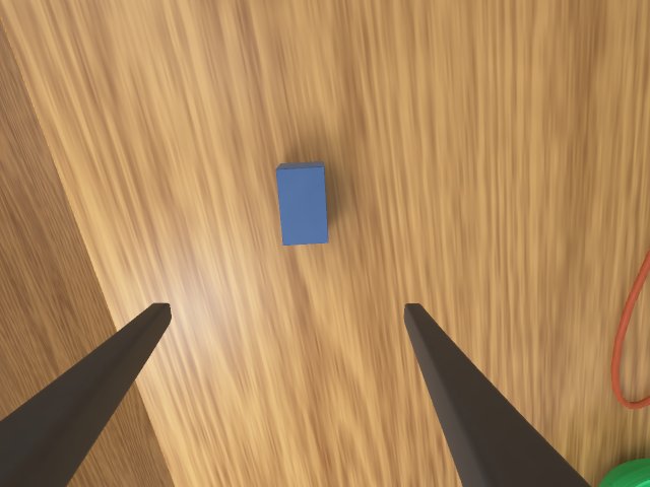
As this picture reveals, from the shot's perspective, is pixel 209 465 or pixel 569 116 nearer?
pixel 569 116

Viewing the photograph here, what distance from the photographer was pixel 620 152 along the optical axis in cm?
25.9

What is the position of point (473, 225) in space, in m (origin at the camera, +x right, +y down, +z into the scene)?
(0.105, -0.012, 0.272)

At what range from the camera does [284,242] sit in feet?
0.79

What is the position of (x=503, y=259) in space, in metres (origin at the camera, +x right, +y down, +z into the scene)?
(0.129, 0.011, 0.281)

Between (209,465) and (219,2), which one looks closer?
(219,2)

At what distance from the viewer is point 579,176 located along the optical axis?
26.3 cm

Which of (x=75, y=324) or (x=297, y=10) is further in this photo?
(x=75, y=324)

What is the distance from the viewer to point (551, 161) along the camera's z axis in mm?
260

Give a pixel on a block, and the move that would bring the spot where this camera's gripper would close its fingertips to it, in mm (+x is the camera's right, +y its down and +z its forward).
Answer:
(303, 203), offset (-1, -46, 110)

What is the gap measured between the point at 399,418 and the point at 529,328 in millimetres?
127

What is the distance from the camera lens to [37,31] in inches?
9.08

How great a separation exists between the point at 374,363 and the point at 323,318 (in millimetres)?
57

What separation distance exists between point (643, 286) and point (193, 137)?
0.34 m

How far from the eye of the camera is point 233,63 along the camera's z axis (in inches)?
9.36

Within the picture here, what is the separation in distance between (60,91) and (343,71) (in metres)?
0.18

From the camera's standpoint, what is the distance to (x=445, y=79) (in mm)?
243

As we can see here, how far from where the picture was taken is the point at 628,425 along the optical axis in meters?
0.33
